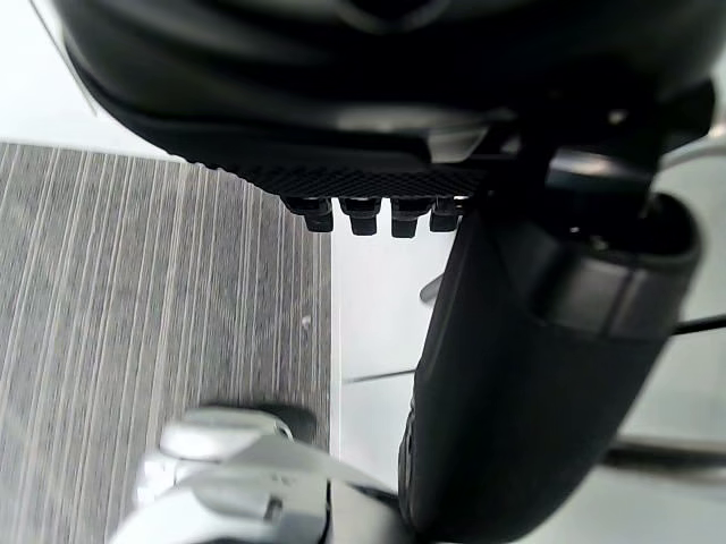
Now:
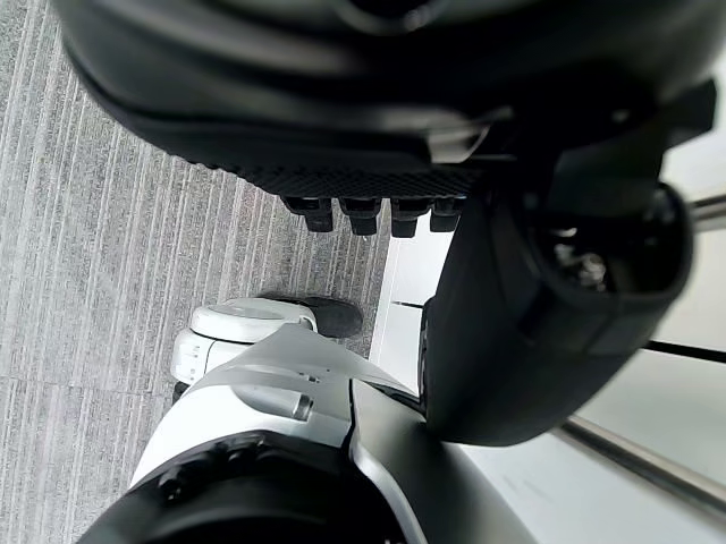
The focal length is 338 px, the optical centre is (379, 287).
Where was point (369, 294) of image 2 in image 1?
[319, 379]
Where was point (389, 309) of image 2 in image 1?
[342, 393]
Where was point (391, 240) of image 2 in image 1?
[332, 322]
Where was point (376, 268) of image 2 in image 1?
[322, 352]
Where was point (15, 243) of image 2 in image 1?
out of view
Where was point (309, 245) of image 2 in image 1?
[248, 342]
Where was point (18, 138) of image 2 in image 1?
out of view
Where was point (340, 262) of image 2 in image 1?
[284, 353]
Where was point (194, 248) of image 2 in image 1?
[119, 369]
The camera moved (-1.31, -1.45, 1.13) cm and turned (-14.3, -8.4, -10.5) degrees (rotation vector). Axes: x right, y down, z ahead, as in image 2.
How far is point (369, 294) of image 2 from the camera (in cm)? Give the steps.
Match in image 1: (319, 379)
Lens distortion: small
Corrected for the turn = (319, 379) rotated by (14.3, 8.4, 10.5) degrees = (363, 285)
Disparity in y = 285 - 294 = -9 px, too small to triangulate
Depth: about 63.2 cm
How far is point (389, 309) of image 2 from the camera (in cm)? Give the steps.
Match in image 1: (342, 393)
Lens distortion: small
Corrected for the turn = (342, 393) rotated by (14.3, 8.4, 10.5) degrees = (382, 302)
Disparity in x = 382 - 389 = -7 px, too small to triangulate
Depth: about 53.8 cm
